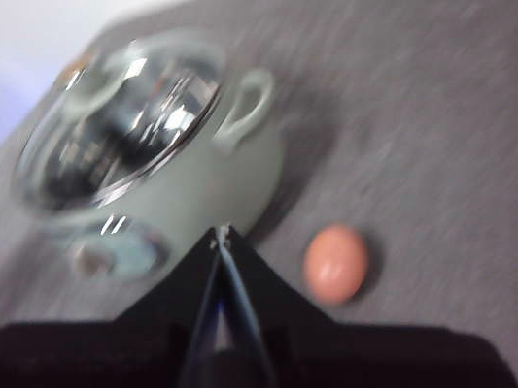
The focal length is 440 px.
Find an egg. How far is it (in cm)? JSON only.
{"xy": [337, 262], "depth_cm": 31.4}
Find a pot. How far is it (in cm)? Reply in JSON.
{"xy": [195, 170], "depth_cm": 33.6}
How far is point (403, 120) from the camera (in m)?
0.414
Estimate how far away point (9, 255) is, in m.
0.603
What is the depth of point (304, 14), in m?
0.640
